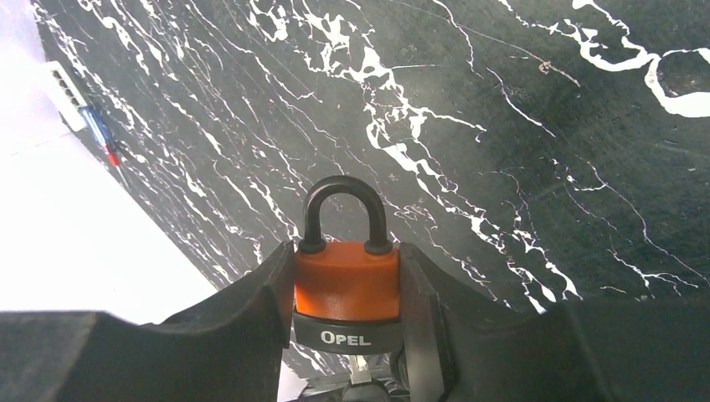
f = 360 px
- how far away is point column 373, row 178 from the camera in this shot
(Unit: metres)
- 0.301 m
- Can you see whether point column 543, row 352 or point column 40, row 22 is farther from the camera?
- point column 40, row 22
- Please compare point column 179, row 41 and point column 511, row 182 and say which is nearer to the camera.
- point column 511, row 182
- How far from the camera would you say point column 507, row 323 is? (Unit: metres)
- 0.065 m
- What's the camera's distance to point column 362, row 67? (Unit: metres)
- 0.251 m
